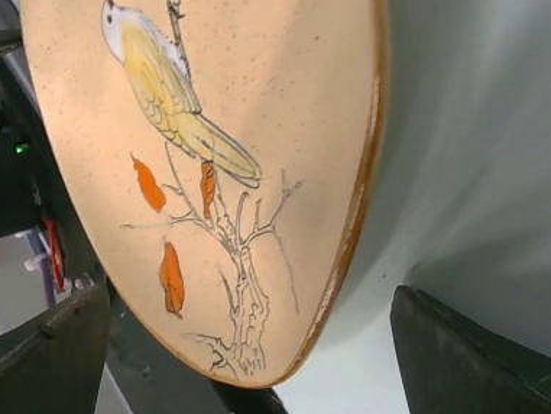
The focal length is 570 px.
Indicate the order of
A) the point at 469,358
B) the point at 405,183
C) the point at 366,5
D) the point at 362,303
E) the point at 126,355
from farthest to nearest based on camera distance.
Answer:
the point at 126,355, the point at 362,303, the point at 405,183, the point at 366,5, the point at 469,358

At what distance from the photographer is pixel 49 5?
23.4cm

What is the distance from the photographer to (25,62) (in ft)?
1.145

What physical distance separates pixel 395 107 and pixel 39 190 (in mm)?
270

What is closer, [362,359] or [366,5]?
[366,5]

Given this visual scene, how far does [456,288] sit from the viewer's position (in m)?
0.138

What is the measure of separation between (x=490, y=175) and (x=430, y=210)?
19 mm

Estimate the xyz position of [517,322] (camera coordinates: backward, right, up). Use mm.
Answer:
(-127, 54, -26)

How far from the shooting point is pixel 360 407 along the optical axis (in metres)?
0.179

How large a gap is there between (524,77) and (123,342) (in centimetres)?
28.1

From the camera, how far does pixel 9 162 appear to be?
33.1 cm

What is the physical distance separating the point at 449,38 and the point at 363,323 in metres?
0.084

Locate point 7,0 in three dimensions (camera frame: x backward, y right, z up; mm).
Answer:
(-348, -166, 128)

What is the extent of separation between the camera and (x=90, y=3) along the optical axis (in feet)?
0.729

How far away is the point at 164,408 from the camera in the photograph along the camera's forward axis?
31.1cm

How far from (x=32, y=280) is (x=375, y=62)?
439mm

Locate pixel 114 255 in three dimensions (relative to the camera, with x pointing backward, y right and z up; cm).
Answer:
(-25.0, -7.2, -2.2)

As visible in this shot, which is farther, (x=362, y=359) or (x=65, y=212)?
(x=65, y=212)

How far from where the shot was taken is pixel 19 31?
0.256 meters

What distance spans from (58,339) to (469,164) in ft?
0.310

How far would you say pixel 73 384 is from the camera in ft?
0.380

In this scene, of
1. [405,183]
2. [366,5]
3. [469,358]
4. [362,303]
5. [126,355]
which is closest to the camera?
[469,358]

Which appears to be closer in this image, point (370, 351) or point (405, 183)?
point (405, 183)
